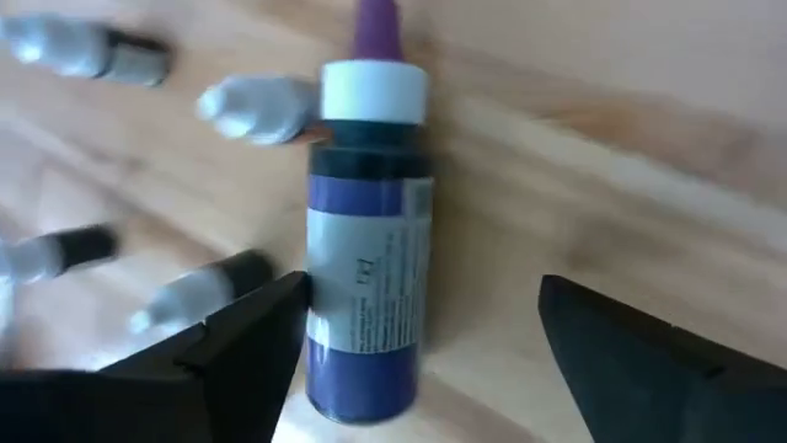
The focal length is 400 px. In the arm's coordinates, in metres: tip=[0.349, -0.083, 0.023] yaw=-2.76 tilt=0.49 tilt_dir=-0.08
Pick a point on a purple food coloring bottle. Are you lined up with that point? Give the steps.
Purple food coloring bottle: at (363, 247)
Where the gripper would land: (433, 293)
Error right in the picture ≈ -0.012 m
Error up in the picture ≈ 0.015 m
Picture right, in the arm's axes = (cos(yaw), sin(yaw)) = (cos(-2.76), sin(-2.76)) = (-0.928, -0.372)
Picture up, in the arm's axes = (-sin(yaw), cos(yaw)) = (0.372, -0.928)
Move = error right × picture right + error up × picture up = -0.012 × (-0.928, -0.372) + 0.015 × (0.372, -0.928) = (0.017, -0.009) m
New position = tip + move = (0.349, -0.083) + (0.017, -0.009) = (0.366, -0.092) m
Length of the move = √(0.017² + (-0.009)²) = 0.019 m
Lined up (within 0.02 m)? 0.019 < 0.02, so yes
